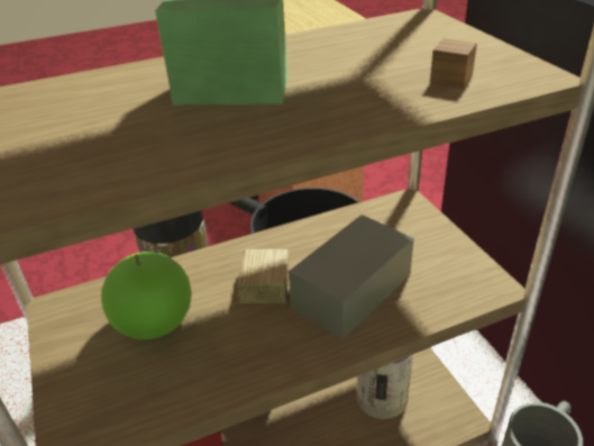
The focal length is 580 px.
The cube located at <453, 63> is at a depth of 38.5 centimeters.
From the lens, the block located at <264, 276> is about 51.1 centimeters away.
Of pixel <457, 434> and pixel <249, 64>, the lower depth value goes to pixel <249, 64>.
